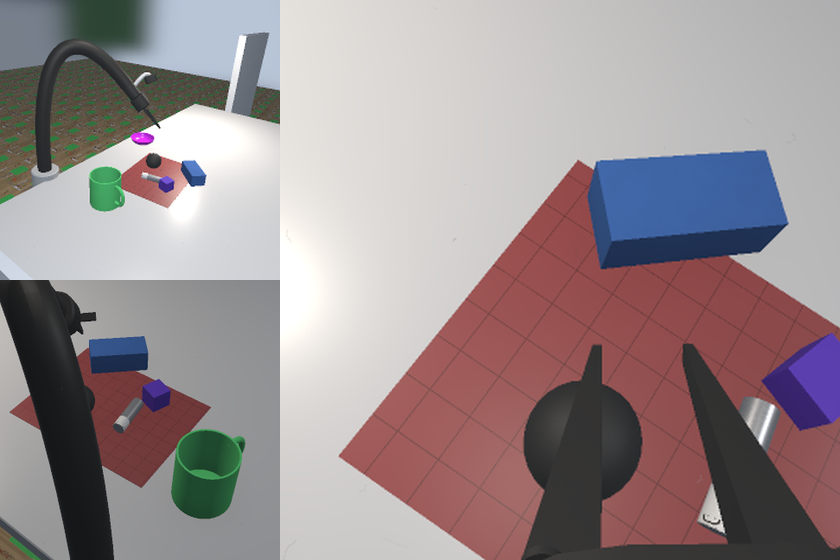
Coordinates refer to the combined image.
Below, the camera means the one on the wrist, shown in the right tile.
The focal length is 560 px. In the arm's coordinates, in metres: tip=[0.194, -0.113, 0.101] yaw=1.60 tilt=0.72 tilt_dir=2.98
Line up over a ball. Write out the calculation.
Ball: at (615, 436)
Spot straight below the gripper: (590, 408)
Offset right in the picture ≈ 0.011 m
Offset up in the picture ≈ -0.012 m
Picture right, in the arm's axes = (cos(yaw), sin(yaw)) = (cos(1.60), sin(1.60)) = (-0.029, 1.000)
Picture up, in the arm's axes = (-sin(yaw), cos(yaw)) = (-1.000, -0.029)
Move = offset right * picture right + offset up * picture up = 0.011 * (-0.029, 1.000) + (-0.012) * (-1.000, -0.029) = (0.012, 0.011) m
Target = tip + move = (0.194, -0.113) + (0.012, 0.011) = (0.206, -0.102) m
Length of the move = sqrt(0.012^2 + 0.011^2) = 0.016 m
Lined up to begin with (within 0.02 m)? 0.016 < 0.02, so yes
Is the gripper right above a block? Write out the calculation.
Block: at (819, 383)
Spot straight below the gripper: (590, 408)
Offset right in the picture ≈ 0.123 m
Offset up in the picture ≈ 0.016 m
Picture right, in the arm's axes = (cos(yaw), sin(yaw)) = (cos(1.60), sin(1.60)) = (-0.029, 1.000)
Picture up, in the arm's axes = (-sin(yaw), cos(yaw)) = (-1.000, -0.029)
Move = offset right * picture right + offset up * picture up = 0.123 * (-0.029, 1.000) + 0.016 * (-1.000, -0.029) = (-0.020, 0.123) m
Target = tip + move = (0.194, -0.113) + (-0.020, 0.123) = (0.174, 0.010) m
Length of the move = sqrt((-0.020)^2 + 0.123^2) = 0.125 m
Lined up (within 0.02 m)? 0.125 >= 0.02, so no
